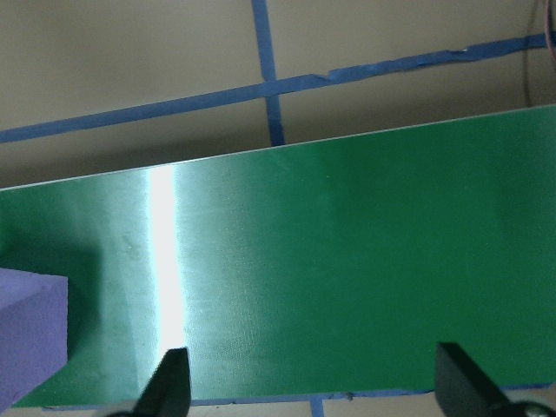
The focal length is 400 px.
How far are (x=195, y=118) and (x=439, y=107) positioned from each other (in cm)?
17.0

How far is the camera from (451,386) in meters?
0.132

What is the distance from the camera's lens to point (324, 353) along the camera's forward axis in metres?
0.235

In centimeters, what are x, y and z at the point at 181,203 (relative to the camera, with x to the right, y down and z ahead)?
(-5.8, -0.2, 23.2)

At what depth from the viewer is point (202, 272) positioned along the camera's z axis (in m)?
0.238

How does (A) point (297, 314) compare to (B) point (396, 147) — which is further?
(A) point (297, 314)

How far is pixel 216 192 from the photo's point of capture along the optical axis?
228mm

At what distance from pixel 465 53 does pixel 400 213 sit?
0.413 feet

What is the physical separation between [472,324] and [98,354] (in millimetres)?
227

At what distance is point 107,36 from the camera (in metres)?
0.293

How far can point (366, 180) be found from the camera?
21.6 cm

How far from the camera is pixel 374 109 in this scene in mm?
276

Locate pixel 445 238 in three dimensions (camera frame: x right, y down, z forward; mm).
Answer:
(88, 16, 215)

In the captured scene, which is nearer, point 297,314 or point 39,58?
point 297,314

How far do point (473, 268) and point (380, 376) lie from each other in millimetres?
81

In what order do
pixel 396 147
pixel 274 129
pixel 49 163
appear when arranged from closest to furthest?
1. pixel 396 147
2. pixel 274 129
3. pixel 49 163

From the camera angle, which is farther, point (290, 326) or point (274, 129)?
point (274, 129)

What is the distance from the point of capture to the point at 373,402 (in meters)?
0.315

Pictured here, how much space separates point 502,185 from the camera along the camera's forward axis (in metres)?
0.207

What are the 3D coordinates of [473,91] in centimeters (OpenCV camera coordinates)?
(12.7, -7.7, 26.5)

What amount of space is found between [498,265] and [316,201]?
102 millimetres

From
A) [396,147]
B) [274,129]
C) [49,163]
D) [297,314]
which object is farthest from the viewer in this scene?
[49,163]

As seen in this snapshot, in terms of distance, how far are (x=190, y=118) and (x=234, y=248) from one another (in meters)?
0.115
